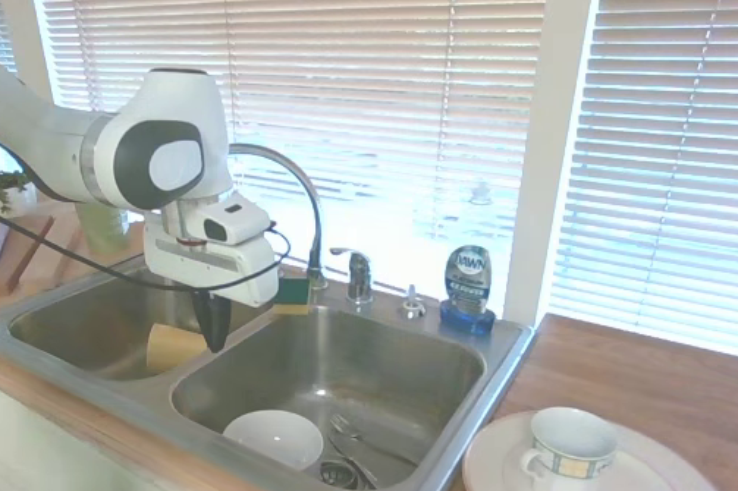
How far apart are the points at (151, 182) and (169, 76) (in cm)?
11.8
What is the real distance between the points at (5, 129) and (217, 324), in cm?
32.2
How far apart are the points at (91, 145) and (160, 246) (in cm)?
20.8
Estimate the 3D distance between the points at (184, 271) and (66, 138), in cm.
21.6
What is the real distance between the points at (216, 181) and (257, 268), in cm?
10.7
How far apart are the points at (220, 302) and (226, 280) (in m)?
0.055
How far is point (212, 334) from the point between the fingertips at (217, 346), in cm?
2.8
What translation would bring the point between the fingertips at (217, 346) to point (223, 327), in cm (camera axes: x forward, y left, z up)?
-2.3, -1.1, 2.7
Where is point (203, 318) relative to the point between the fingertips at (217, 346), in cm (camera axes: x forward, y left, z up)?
-2.4, 1.6, 3.8
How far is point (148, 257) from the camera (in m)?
0.754
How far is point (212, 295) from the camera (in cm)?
71.2
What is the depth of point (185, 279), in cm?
72.2
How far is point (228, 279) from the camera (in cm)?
66.8
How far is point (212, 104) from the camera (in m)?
0.603
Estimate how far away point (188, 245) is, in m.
0.670
